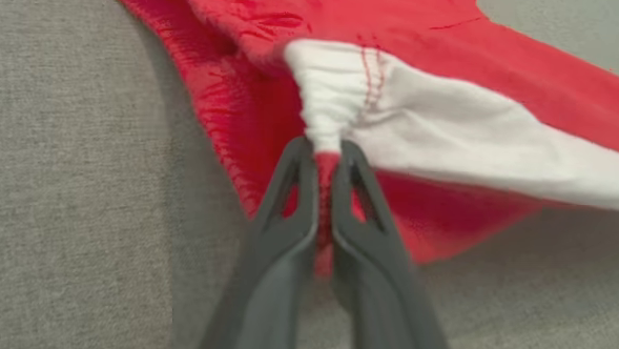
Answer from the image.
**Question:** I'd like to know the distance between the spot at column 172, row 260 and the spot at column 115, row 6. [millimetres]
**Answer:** approximately 109 mm

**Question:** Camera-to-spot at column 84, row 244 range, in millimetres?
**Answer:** approximately 149 mm

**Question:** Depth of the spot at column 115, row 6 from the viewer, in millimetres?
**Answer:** approximately 200 mm

